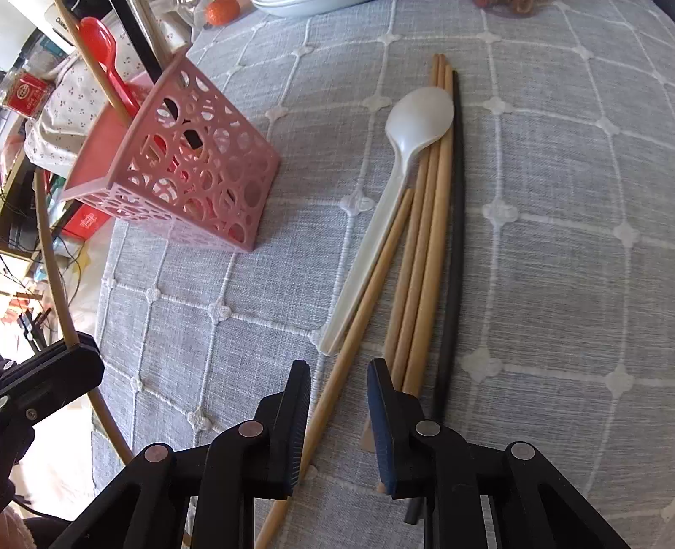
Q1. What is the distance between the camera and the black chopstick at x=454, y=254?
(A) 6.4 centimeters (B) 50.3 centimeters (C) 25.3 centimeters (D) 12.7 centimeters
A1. (D)

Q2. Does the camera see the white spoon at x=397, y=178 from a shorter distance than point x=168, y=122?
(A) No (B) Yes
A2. (A)

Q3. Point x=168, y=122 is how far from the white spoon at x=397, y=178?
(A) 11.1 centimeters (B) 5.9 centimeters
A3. (A)

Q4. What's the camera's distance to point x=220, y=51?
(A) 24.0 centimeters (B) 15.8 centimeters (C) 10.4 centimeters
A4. (A)

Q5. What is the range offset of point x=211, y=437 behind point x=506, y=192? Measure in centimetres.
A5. 2.9 centimeters

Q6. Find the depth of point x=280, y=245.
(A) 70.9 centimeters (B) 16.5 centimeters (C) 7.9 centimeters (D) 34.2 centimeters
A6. (B)

